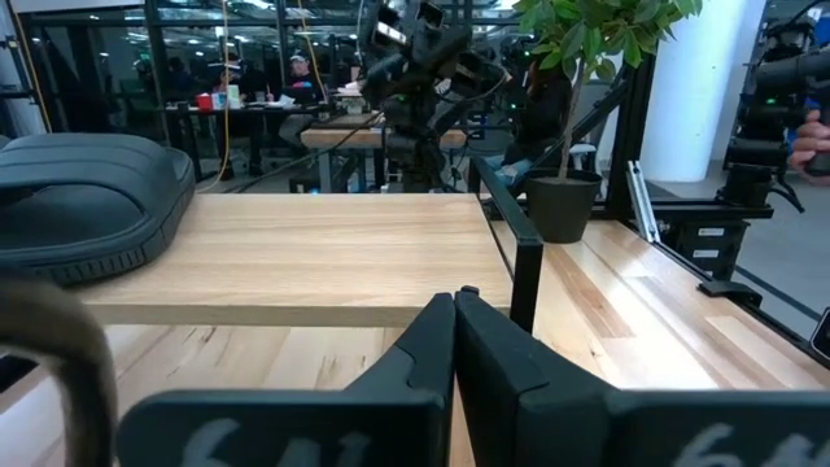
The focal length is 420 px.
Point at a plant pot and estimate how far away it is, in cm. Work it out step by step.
Pixel: (560, 199)
Edges: (528, 206), (592, 206)
Size in the image = 592 - 528 = 64 px
Physical size: about 9.4 cm
Distance from the camera = focal length * physical size / size in the image = 420 * 9.4 / 64 = 61.7 cm
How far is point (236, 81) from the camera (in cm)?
316.0
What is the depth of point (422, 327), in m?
0.081
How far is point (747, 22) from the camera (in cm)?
282.9
